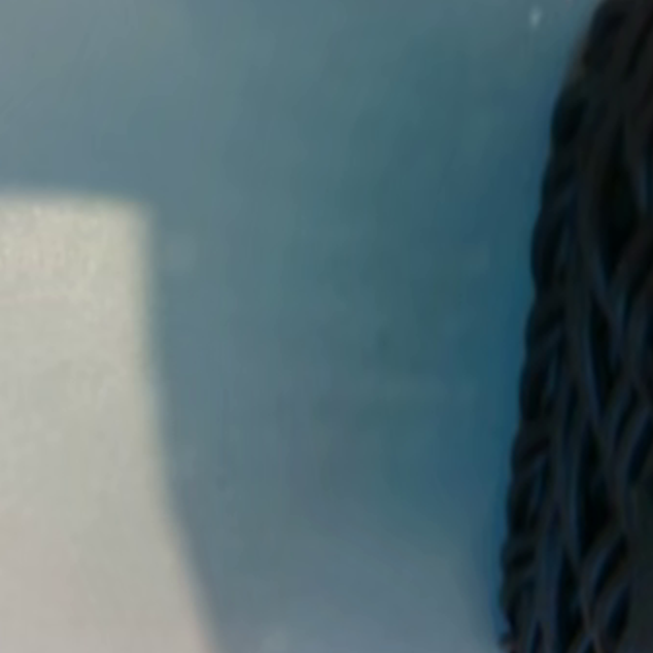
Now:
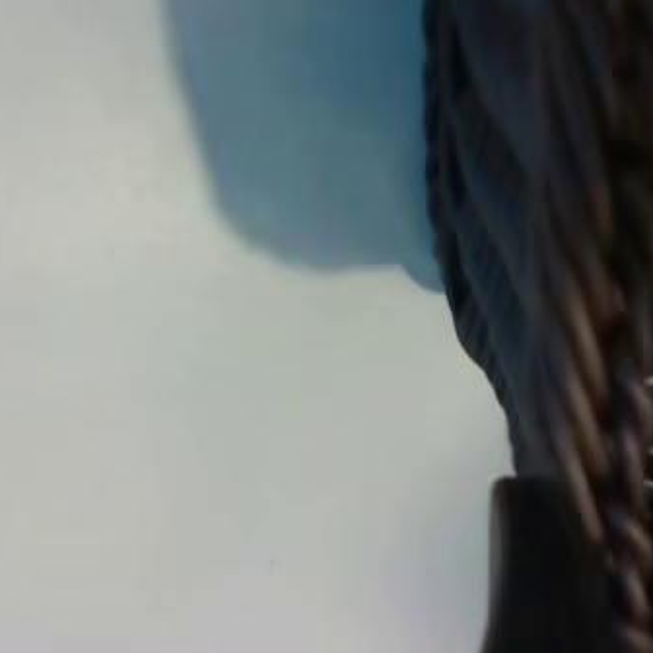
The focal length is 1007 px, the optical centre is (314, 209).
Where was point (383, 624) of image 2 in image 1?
out of view
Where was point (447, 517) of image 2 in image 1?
out of view
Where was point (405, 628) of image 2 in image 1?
out of view
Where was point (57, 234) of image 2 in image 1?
out of view
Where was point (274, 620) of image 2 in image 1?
out of view
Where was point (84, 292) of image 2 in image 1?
out of view
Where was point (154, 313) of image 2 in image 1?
out of view
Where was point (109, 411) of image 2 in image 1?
out of view
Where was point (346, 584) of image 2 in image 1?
out of view
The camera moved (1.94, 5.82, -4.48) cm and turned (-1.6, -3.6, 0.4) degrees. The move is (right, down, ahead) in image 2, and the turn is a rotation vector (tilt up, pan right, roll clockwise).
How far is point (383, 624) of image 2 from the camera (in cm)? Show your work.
In image 1: out of view, so can't triangulate
Depth ≈ 29.6 cm
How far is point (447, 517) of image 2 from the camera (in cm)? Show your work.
In image 1: out of view, so can't triangulate
Depth ≈ 28.6 cm
